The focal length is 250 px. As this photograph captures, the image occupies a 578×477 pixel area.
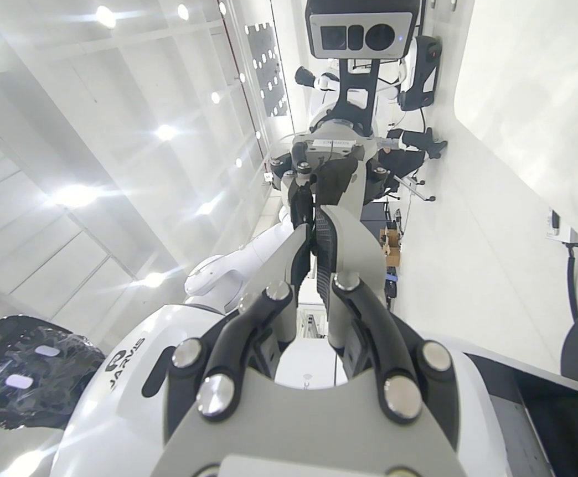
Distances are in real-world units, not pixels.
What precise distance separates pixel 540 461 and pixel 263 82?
826.3 centimetres

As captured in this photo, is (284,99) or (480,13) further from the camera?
(284,99)

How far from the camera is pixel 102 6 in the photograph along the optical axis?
3896mm

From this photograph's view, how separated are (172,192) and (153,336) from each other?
5.316m

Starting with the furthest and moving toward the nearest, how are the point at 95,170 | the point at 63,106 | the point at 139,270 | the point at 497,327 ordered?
the point at 139,270 → the point at 95,170 → the point at 63,106 → the point at 497,327

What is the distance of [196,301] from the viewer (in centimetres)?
58.4

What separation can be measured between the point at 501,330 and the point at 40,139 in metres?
5.489

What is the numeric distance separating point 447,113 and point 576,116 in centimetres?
257.8

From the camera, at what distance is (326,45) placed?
0.154 meters

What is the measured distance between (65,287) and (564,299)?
5.332 meters

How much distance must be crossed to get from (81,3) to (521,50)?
5745 mm

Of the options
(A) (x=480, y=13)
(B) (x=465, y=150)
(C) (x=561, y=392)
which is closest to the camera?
(A) (x=480, y=13)

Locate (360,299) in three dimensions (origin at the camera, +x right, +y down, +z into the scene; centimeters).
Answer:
(2.4, 2.0, 8.0)

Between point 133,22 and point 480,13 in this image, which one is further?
point 133,22

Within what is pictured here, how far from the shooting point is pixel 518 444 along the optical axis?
462 mm

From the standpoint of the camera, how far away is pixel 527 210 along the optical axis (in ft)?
3.945

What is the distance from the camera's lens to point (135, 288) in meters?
4.797

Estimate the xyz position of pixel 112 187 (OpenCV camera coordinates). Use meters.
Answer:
(-2.854, -0.861, 4.322)

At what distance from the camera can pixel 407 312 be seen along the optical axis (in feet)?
13.220

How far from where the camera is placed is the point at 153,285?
507.0 centimetres

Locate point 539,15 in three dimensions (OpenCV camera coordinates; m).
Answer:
(0.305, -0.271, 0.249)

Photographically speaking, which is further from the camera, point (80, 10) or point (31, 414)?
point (80, 10)

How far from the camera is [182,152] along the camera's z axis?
17.498 ft
